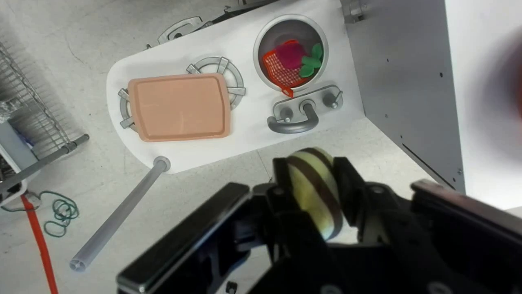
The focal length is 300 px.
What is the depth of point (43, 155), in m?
1.250
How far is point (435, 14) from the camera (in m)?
0.286
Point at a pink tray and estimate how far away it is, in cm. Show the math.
Position in the image: (181, 108)
Opposite edges: (130, 111), (231, 104)
Apparent size = sqrt((231 - 130)^2 + (111 - 104)^2) = 101 px
Actual size: about 23.4 cm
Distance = focal length * actual size / apparent size = 300 * 23.4 / 101 = 69.5 cm
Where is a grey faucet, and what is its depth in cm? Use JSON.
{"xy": [295, 127], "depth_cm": 55.9}
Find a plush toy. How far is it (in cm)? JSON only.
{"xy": [313, 192], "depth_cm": 15.4}
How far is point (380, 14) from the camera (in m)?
0.419
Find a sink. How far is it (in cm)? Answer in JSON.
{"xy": [292, 30], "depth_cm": 64.9}
